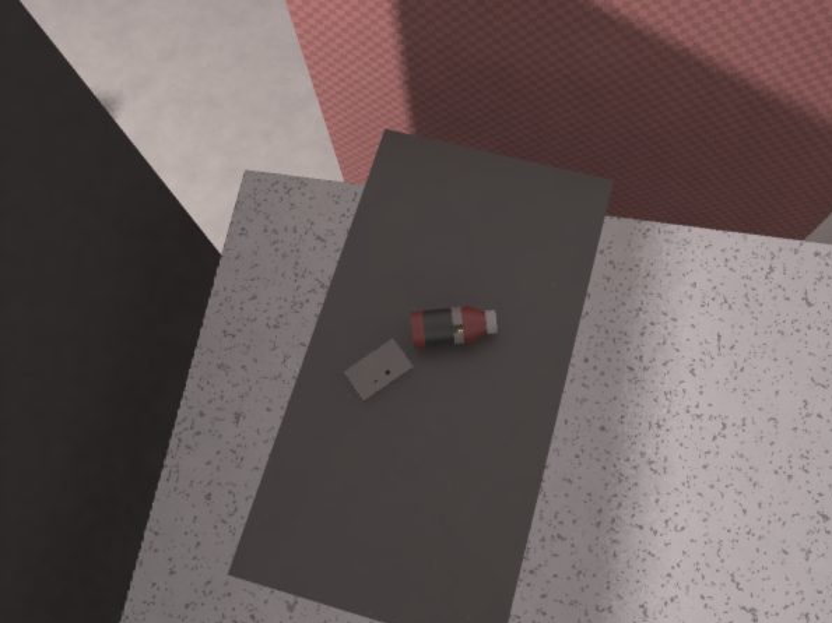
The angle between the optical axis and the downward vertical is 20°.
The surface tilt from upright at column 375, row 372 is 89°.
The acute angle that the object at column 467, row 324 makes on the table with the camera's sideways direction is 5°.
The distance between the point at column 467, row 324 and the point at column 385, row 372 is 5 inches.
